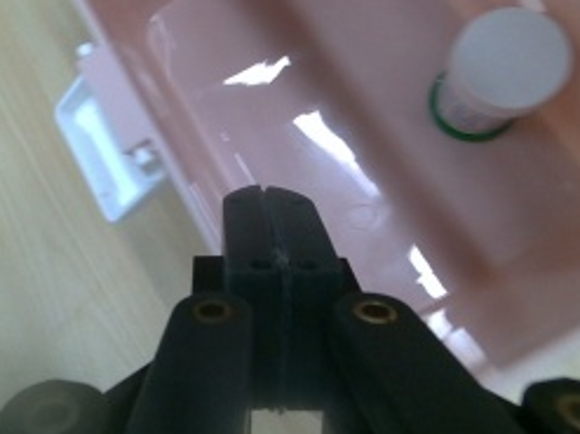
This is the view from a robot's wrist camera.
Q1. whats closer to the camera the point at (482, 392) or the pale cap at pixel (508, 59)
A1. the point at (482, 392)

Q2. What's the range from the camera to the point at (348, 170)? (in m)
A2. 0.255 m

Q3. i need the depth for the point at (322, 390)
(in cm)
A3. 8.4 cm

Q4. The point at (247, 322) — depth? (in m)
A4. 0.072 m

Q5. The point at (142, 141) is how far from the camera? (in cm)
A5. 13.8 cm

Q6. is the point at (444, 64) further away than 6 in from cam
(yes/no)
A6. yes

